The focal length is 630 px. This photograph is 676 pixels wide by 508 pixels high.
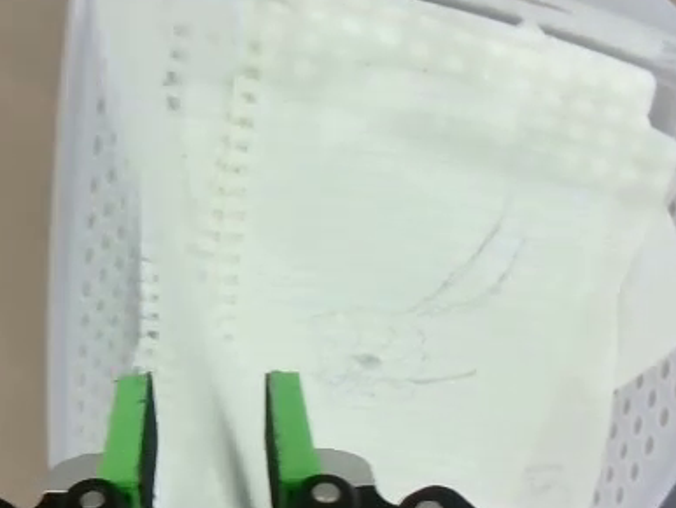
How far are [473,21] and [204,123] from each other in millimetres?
97

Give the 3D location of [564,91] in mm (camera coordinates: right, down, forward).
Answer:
(78, -55, 205)

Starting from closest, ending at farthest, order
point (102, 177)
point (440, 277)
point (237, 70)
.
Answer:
point (102, 177) < point (237, 70) < point (440, 277)

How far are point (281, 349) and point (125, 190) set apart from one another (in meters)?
0.087

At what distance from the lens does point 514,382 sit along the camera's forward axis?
0.773 ft

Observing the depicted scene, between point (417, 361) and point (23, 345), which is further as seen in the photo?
point (23, 345)

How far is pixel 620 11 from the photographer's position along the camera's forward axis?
0.486ft

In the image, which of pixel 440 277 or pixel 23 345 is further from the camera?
pixel 23 345

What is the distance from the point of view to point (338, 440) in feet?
0.849

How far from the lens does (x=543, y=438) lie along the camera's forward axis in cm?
24.2

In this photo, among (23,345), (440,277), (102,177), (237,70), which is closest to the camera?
(102,177)

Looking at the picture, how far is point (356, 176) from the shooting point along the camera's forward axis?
8.61 inches

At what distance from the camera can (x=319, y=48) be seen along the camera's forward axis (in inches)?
7.94

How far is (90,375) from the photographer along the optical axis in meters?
0.211

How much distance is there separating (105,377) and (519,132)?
174mm

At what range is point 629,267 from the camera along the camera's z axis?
0.213 metres

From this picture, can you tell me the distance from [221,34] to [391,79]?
0.058 meters

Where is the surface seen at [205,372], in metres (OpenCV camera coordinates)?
(-0.052, 0.047, 0.247)

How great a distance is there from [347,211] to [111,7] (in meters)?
0.106

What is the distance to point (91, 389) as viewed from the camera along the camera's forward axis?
213 mm

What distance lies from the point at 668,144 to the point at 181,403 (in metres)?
0.216

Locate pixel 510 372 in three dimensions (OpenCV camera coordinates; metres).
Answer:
(0.066, 0.044, 0.235)

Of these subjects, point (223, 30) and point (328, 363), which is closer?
point (223, 30)
